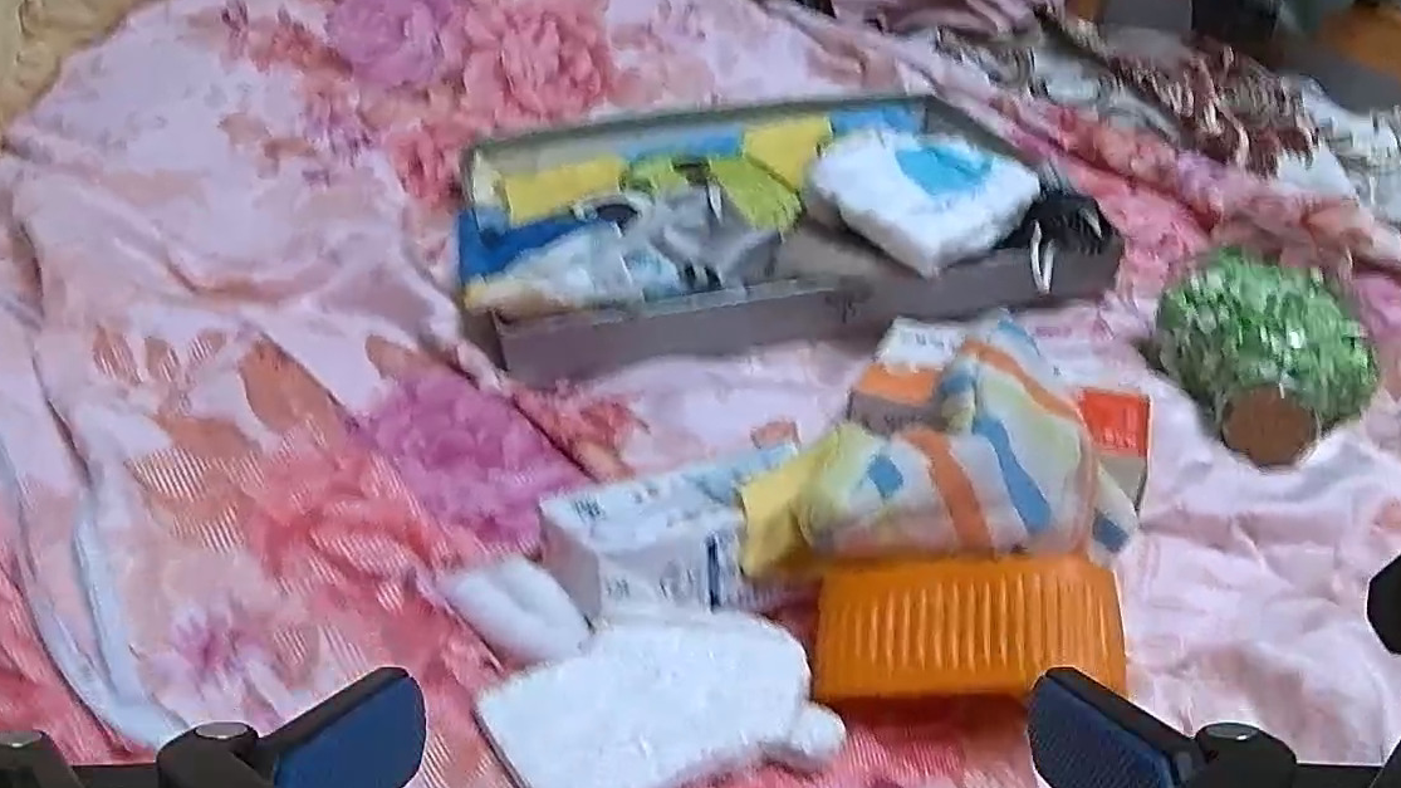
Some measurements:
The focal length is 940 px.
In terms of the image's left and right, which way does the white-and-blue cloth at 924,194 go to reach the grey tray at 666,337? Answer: left
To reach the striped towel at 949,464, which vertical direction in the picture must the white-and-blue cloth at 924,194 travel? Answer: down
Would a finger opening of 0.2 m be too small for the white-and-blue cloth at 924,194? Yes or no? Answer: no
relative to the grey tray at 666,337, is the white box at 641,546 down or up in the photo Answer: down
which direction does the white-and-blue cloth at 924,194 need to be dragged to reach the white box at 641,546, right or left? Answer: left
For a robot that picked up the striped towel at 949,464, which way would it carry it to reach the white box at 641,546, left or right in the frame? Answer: left
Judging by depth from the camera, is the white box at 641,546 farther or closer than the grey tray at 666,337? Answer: closer
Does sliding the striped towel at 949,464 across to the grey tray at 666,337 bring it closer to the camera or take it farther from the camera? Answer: farther
